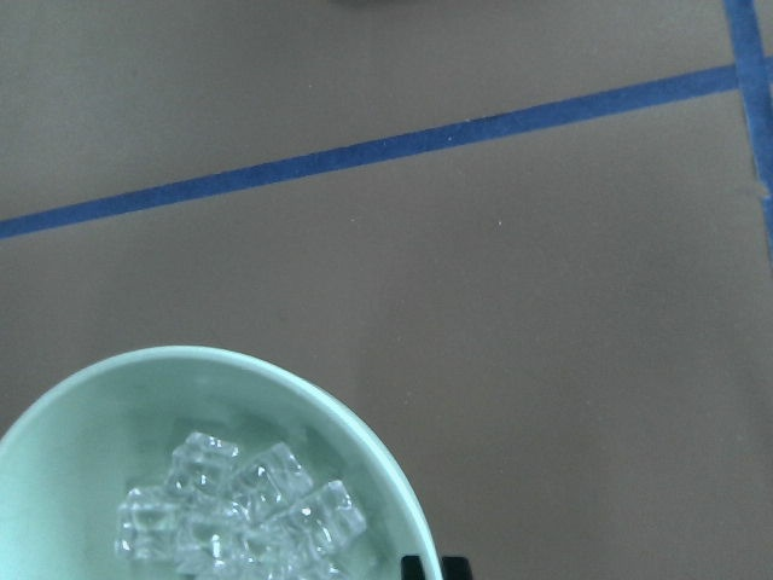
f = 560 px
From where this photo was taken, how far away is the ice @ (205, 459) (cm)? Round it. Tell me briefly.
Somewhere near 20 cm.
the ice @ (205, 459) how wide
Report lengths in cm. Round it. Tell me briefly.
Close to 2 cm.
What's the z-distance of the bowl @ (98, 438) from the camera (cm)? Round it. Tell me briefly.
Estimated at 20 cm.
